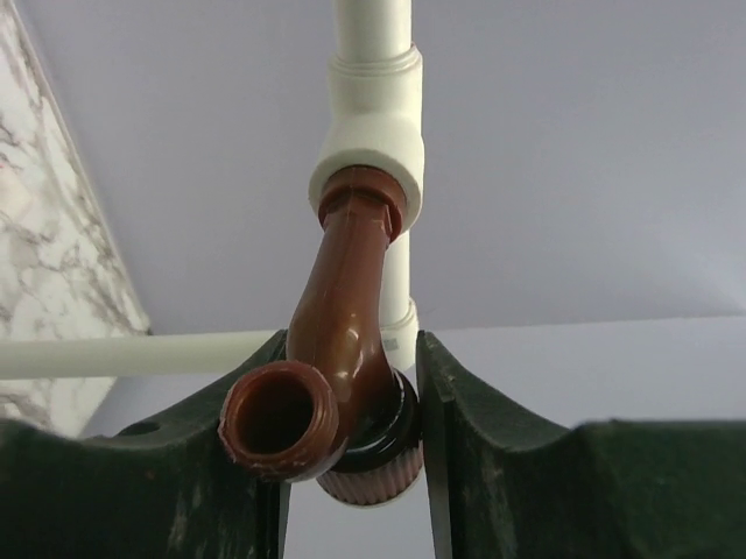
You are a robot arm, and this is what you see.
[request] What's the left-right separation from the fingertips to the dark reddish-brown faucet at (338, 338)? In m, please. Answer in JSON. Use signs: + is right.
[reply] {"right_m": -0.003}
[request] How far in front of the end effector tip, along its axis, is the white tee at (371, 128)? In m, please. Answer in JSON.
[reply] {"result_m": 0.048}
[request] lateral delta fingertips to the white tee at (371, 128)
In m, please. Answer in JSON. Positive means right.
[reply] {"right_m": 0.004}
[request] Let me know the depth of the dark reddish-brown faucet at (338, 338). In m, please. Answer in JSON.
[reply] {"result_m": 0.102}
